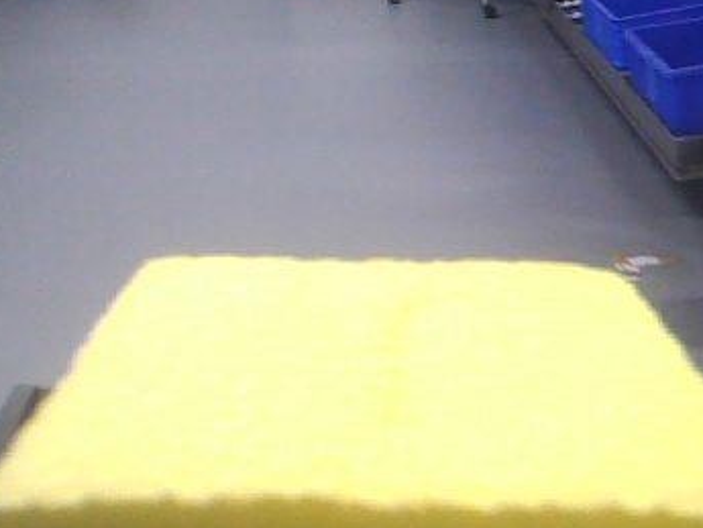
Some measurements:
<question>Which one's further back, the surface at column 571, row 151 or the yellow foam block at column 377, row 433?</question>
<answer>The surface at column 571, row 151 is further away.</answer>
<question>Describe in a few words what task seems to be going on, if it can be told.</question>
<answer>Unclear; possibly approaching or moving a yellow object</answer>
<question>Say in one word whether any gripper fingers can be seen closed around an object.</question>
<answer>No</answer>
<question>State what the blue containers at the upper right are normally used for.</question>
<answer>They are normally used for storing or carrying items.</answer>
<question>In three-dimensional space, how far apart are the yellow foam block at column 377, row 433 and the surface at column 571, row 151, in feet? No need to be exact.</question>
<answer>Roughly 9 ft in a straight line.</answer>
